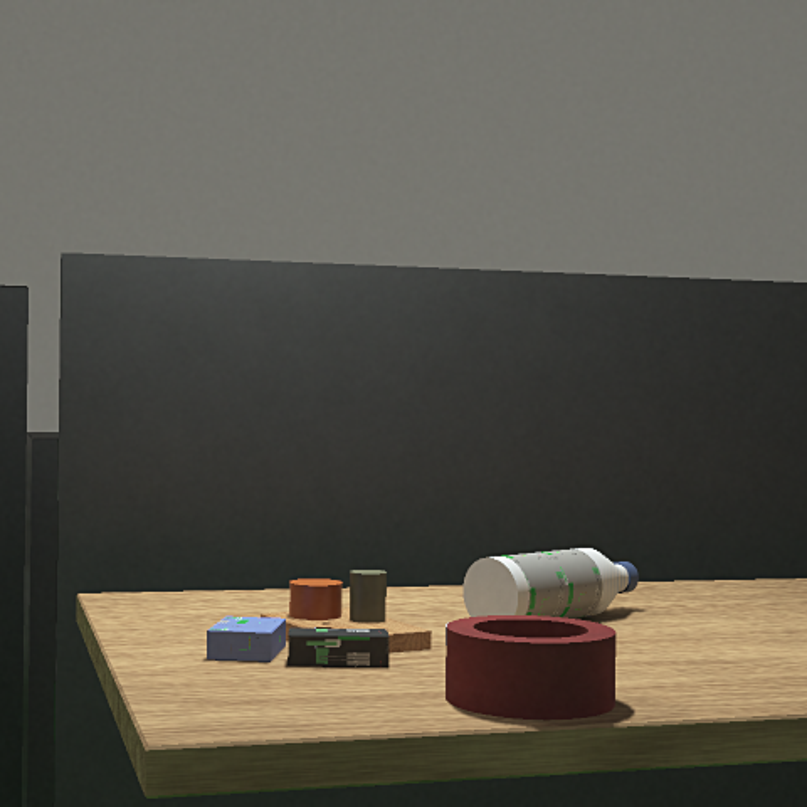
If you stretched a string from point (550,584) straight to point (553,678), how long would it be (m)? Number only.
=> 0.346
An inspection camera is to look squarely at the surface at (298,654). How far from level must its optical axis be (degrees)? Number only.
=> 0
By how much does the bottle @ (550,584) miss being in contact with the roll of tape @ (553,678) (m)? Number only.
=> 0.201
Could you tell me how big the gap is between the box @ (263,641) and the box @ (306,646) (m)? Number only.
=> 0.011
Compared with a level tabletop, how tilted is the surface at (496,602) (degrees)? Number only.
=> 90
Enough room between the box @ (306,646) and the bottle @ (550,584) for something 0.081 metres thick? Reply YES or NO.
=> YES
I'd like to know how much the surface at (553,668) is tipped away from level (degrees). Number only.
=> 90
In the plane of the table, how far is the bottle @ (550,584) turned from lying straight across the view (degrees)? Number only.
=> 45
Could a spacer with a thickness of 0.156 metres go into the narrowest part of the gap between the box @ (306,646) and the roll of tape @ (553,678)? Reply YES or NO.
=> NO
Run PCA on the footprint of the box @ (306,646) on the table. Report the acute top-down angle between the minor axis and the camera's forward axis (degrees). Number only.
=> 4
